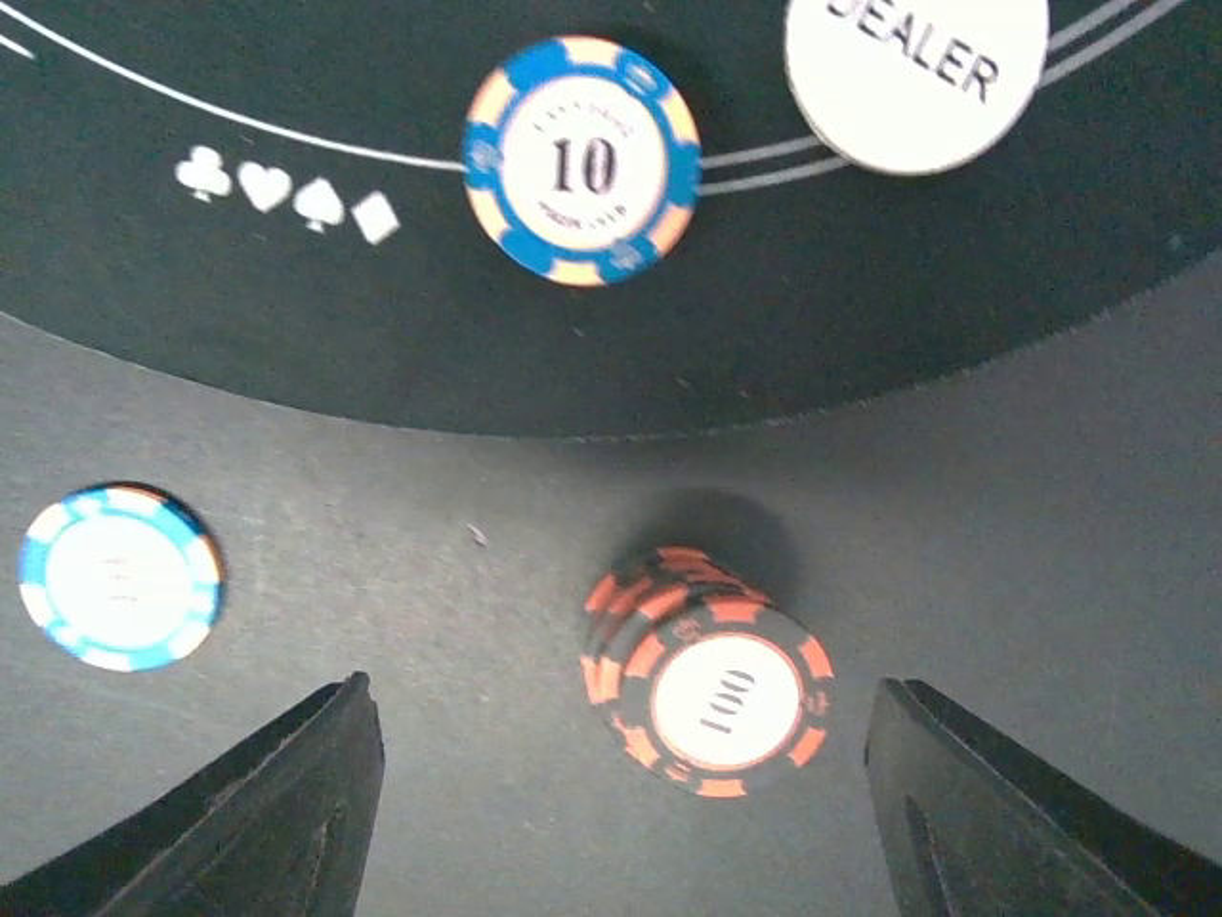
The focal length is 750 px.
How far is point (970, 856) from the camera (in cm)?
7.0
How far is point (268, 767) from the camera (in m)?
0.07
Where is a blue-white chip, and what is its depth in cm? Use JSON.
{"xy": [121, 577], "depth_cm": 15.3}
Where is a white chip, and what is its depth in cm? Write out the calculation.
Location: (909, 86)
Edges: (791, 87), (1033, 87)
Span in the image = 1033 − 791 = 242 px
Actual span ≈ 4.5 cm
Depth = focal length × actual span ÷ span in the image = 750 × 4.5 ÷ 242 = 13.9 cm
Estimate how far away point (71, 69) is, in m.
0.13
